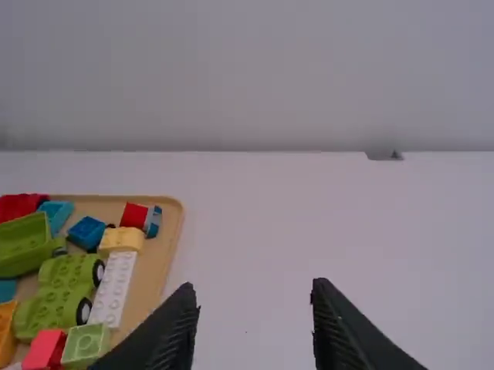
Q: the white studded plate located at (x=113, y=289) less than 0.7 meters from the end effector fingertips
Reply YES or NO.
A: YES
Q: How far left/right must the TCP travel to sit in line with the light yellow brick?
A: 0.162 meters to the left
